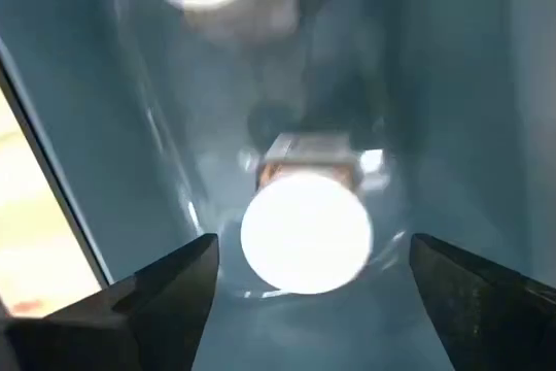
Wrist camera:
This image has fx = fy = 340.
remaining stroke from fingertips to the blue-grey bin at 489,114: 104mm.
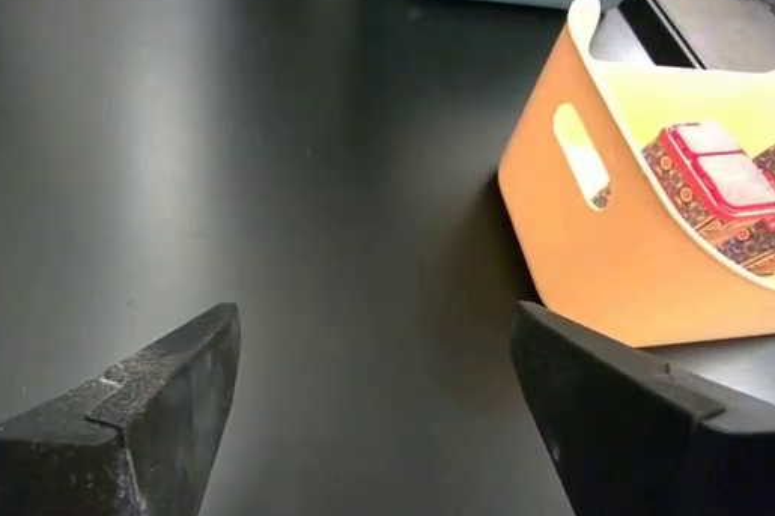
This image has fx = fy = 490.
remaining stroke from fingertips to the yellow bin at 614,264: 114mm.
